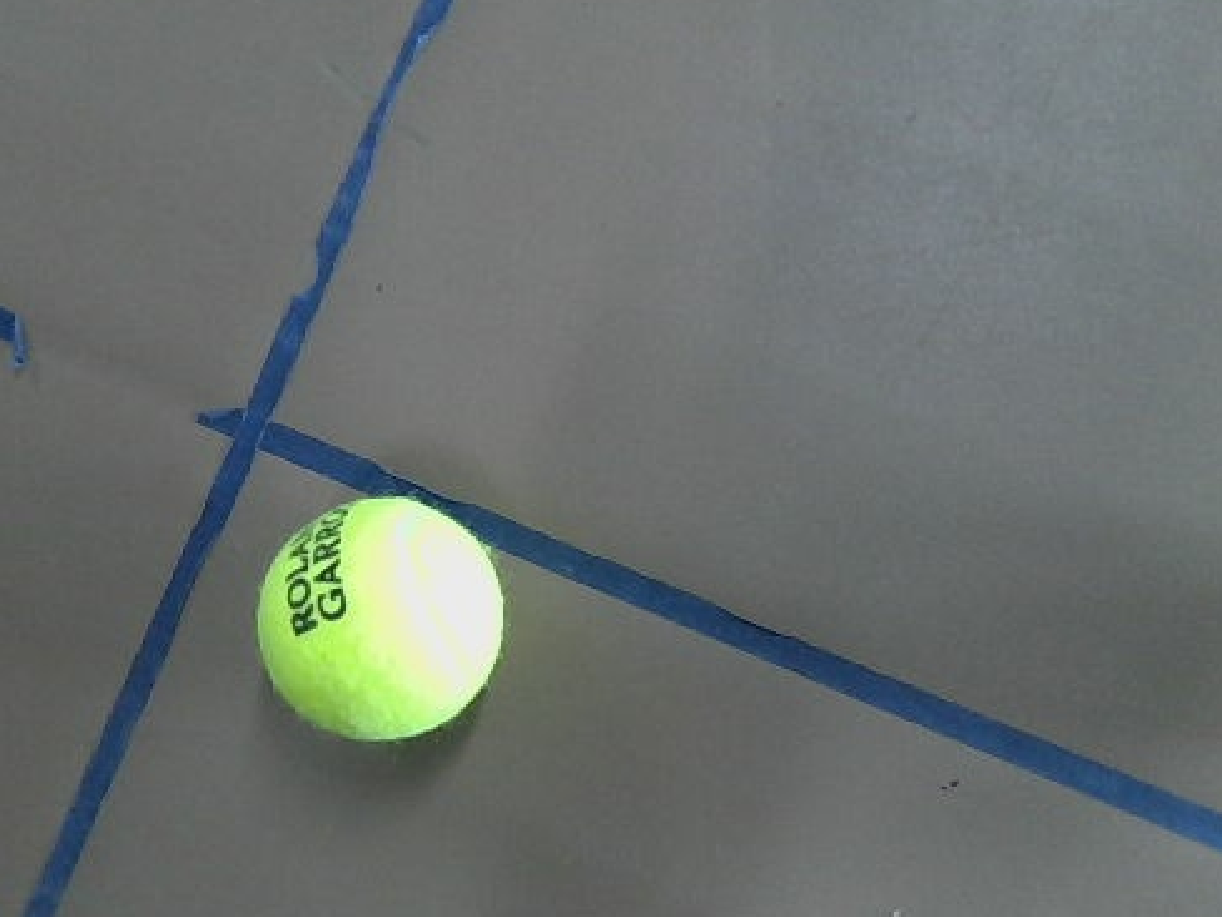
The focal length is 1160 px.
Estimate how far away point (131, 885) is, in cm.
37.0
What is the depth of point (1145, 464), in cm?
34.2
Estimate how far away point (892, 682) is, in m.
0.347
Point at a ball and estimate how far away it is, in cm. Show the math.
Pixel: (381, 595)
Opposite edges: (256, 618), (502, 618)
Size in pixels = 502 - 256 = 246 px
Physical size ≈ 6.6 cm
Depth = focal length × physical size / size in pixels = 1160 × 6.6 / 246 = 31.1 cm
